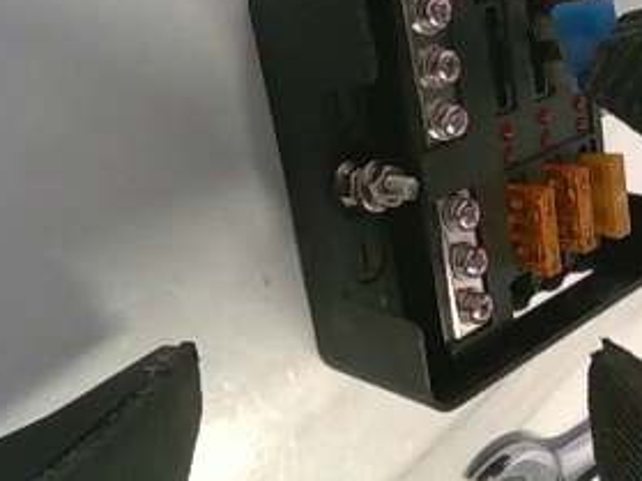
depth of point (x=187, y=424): 5.8 in
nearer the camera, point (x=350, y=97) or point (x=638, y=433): point (x=638, y=433)
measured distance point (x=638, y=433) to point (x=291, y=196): 3.4 in
